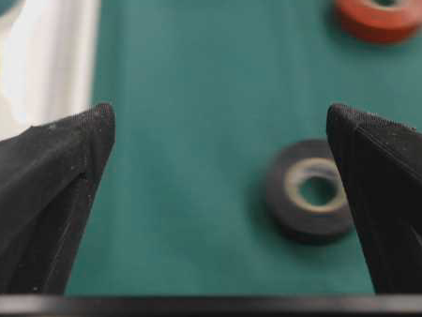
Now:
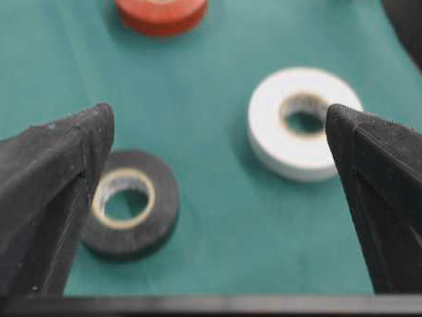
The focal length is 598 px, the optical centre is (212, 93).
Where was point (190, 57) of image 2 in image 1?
[400, 68]
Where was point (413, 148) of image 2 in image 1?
on the gripper
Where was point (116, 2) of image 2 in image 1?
[335, 1]
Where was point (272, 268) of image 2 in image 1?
out of view
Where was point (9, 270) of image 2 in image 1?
on the gripper
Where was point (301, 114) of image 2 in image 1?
out of view
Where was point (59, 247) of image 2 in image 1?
on the gripper
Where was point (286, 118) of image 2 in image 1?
out of view
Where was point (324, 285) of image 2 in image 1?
out of view
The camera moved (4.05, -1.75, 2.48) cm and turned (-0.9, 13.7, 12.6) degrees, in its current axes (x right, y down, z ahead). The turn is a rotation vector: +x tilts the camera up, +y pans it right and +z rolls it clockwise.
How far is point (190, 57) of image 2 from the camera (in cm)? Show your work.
Match in image 1: (400, 68)
Lens distortion: small
With the camera's turn undone = (400, 68) rotated by (0.9, -13.7, -12.6) degrees = (242, 36)
Disparity in x = 242 - 190 = 52 px
Pixels from centre = 242 - 212 = 30 px
Depth = (focal length · move right - pixels from centre · move ahead) / disparity = (598 · 4.05 - 30 · 2.48) / 52 = (2421.9 - 74.4) / 52 = 2347.5 / 52 = 45.1 cm
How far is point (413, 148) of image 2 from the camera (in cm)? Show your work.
Match in image 1: it moves with the camera, so can't triangulate
Estimated depth ≈ 12.1 cm
